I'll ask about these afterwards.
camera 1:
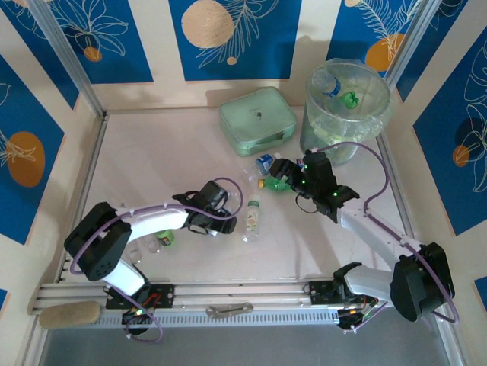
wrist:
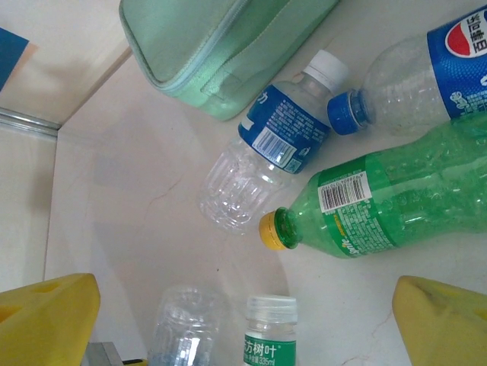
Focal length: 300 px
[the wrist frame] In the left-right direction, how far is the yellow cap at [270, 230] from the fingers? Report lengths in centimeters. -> 1.9 cm right
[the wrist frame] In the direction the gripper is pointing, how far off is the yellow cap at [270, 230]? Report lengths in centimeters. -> 11.4 cm
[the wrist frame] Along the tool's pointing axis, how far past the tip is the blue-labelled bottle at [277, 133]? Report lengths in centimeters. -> 14.2 cm
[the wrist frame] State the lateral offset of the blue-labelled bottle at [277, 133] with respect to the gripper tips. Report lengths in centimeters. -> 2.3 cm right
